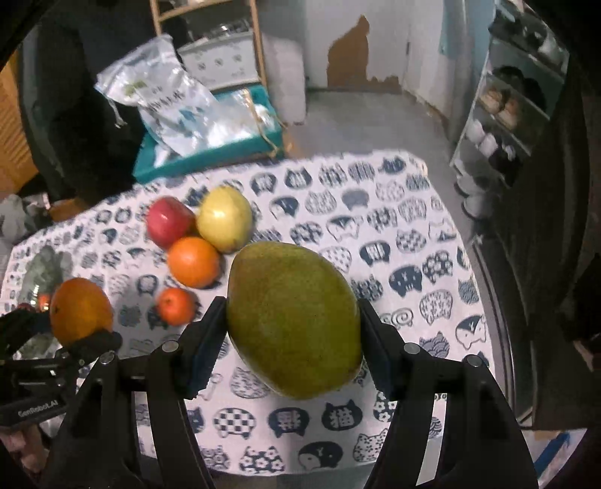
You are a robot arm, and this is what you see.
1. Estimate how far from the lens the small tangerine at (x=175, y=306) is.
226 millimetres
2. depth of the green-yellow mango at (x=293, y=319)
88 millimetres
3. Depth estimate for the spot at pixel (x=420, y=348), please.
71 millimetres
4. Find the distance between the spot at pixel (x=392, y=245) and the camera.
270 millimetres
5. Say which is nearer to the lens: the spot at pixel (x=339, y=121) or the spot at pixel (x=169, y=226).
the spot at pixel (x=169, y=226)
